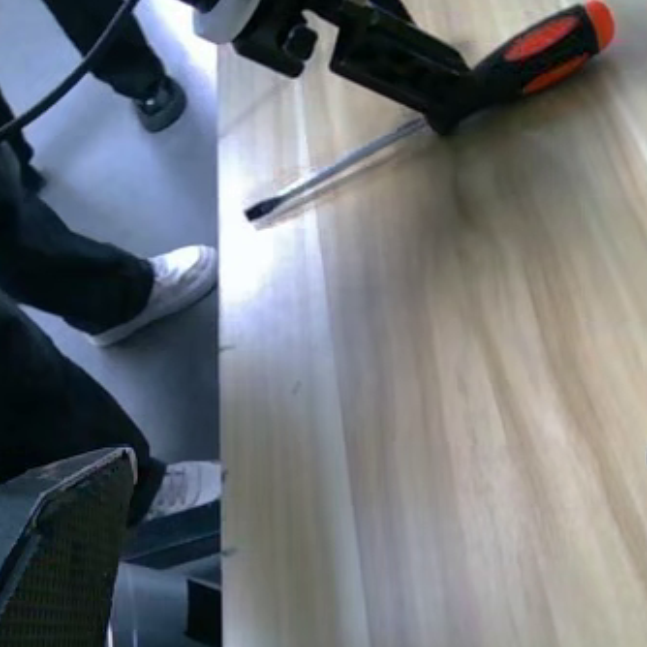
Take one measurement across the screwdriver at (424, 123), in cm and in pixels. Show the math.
True size ≈ 17.8 cm
Endpoints: (260, 220), (611, 15)
Size in pixels = √((611 − 260)² + (220 − 15)²) = 406 px
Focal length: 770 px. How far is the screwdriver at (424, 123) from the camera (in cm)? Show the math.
Depth = focal length × true size ÷ size in pixels = 770 × 17.8 ÷ 406 = 33.8 cm
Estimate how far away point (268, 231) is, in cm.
36.8
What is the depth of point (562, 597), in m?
0.222
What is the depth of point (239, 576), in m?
0.275
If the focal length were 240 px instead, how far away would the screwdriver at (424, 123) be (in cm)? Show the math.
Depth = focal length × true size ÷ size in pixels = 240 × 17.8 ÷ 406 = 10.5 cm
